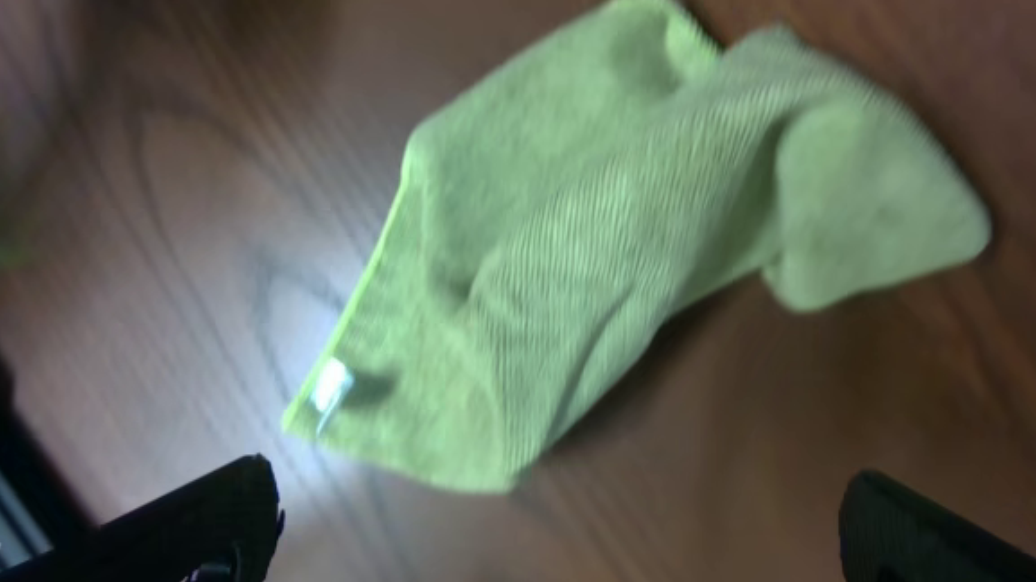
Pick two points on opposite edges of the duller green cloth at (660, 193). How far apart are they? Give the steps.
Physical span ≈ 25.4 cm
Edges: (318, 364), (875, 87)
Span in the image = √((875 - 318)² + (364 - 87)²) = 622 px
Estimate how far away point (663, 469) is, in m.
0.260
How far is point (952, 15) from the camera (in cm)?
23.6
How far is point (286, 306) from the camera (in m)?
0.286
